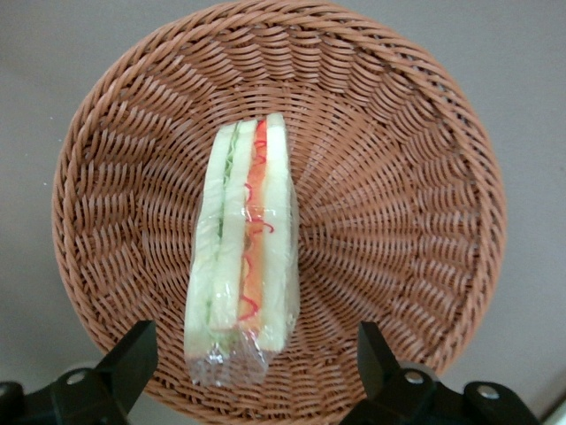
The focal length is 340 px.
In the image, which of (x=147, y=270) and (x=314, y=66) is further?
(x=147, y=270)

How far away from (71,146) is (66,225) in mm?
52

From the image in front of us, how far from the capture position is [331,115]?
0.244m

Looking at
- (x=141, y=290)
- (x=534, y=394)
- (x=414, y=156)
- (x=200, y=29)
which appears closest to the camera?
(x=200, y=29)

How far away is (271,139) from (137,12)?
0.150m

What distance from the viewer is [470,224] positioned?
22.0cm

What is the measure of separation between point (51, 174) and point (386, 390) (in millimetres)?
292

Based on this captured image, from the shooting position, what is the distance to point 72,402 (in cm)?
9.3

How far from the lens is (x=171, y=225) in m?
0.267

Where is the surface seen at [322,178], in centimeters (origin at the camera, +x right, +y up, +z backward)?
(2.7, 2.9, -25.4)

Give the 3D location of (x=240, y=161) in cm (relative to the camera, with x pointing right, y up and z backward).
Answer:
(-2.6, 3.2, -19.9)

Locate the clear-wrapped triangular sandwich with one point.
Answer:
(241, 257)

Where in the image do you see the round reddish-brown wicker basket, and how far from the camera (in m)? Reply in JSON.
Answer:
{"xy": [398, 212], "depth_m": 0.254}

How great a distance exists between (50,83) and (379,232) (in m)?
0.273

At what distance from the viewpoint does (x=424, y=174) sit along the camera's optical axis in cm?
24.2

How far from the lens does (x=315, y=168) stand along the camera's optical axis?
0.252 meters

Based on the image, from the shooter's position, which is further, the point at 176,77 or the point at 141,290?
the point at 141,290

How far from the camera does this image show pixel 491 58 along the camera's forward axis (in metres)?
0.242

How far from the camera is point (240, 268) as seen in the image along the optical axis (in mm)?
165
